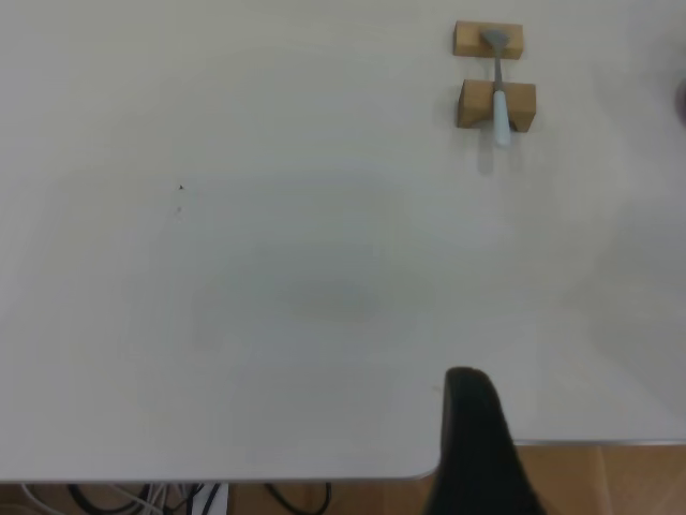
Prompt: Need the camera-distance difference: the point at x=432, y=63 minus the point at x=463, y=263.
Response: 9.1 cm farther.

Prompt: Let me know the depth of the point at x=161, y=201.
Response: The depth is 53.6 cm.

Prompt: What distance separates the point at x=88, y=300 from the camera?
Response: It's about 49.7 cm away.

